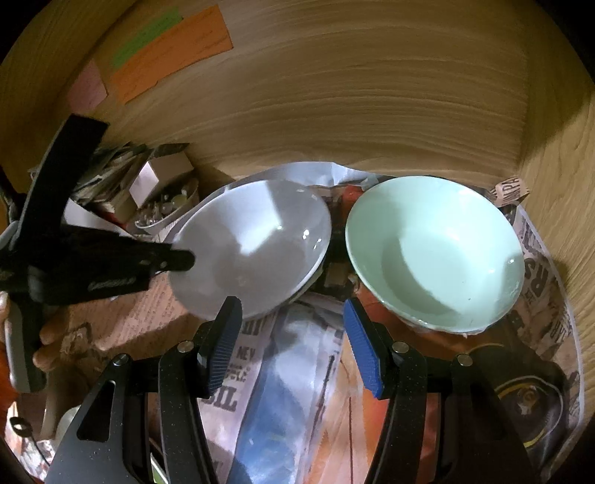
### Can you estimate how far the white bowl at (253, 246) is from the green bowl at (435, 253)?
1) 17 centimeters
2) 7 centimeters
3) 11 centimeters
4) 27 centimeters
1

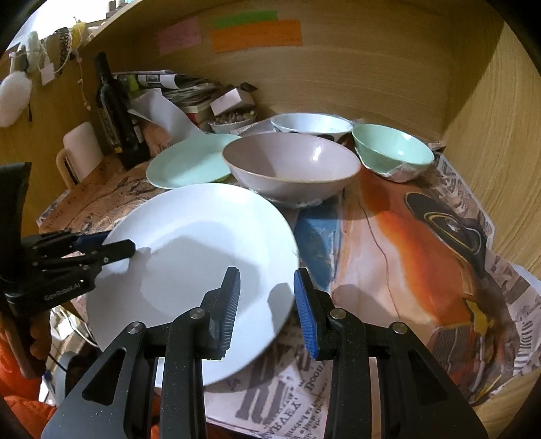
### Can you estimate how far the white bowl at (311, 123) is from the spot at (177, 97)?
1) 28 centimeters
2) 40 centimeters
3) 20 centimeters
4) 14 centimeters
1

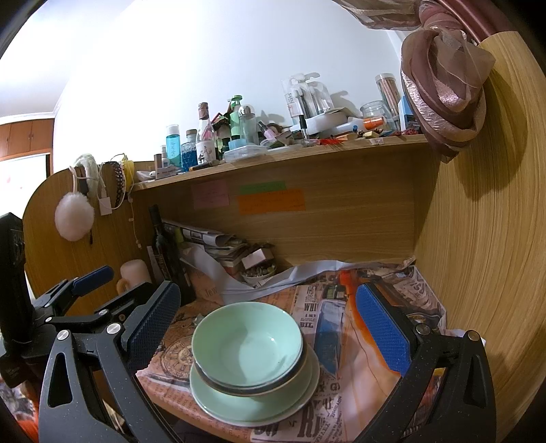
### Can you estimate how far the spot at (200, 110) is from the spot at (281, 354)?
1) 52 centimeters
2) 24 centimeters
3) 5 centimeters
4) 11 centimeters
1

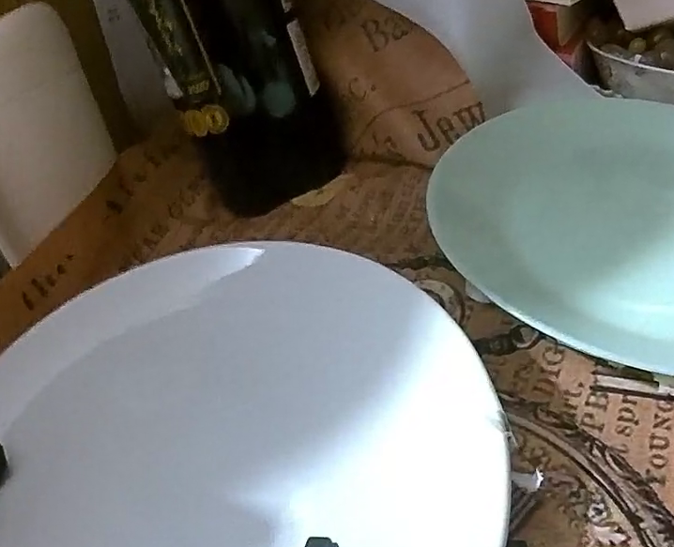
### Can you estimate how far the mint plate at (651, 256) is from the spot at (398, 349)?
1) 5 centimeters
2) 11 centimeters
2

